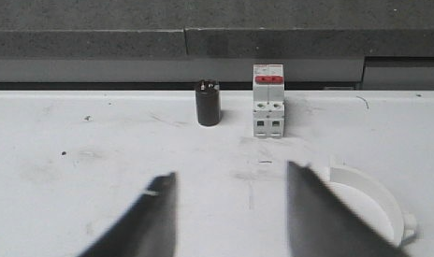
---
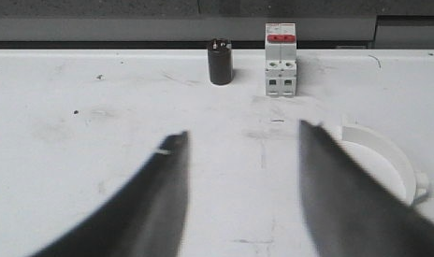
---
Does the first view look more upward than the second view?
yes

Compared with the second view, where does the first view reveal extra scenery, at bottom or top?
top

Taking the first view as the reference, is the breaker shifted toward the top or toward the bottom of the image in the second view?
toward the top

